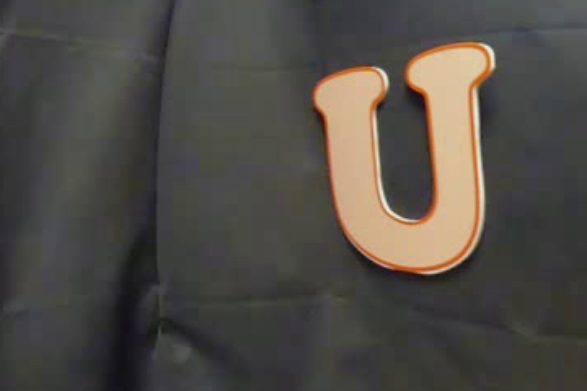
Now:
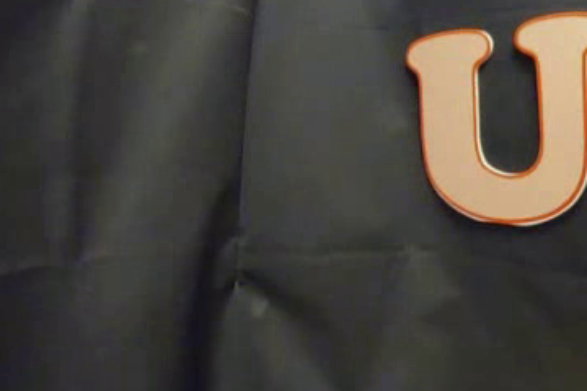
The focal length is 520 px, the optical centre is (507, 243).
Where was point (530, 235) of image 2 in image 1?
[435, 284]
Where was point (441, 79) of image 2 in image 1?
[343, 120]
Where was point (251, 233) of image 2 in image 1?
[170, 282]
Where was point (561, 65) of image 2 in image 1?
[449, 103]
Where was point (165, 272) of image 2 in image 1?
[89, 323]
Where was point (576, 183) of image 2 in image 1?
[472, 229]
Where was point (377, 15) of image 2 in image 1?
[286, 53]
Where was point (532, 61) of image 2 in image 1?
[422, 98]
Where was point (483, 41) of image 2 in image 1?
[378, 79]
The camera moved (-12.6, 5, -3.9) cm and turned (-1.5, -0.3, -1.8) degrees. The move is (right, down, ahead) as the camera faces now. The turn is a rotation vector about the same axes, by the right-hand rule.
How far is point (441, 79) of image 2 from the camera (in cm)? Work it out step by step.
Same point in image 1: (343, 120)
Lens distortion: too large to triangulate
Depth by eye ~ 71.4 cm
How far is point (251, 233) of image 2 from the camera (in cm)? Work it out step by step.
Same point in image 1: (170, 282)
Lens distortion: too large to triangulate
Depth by eye ~ 74.3 cm
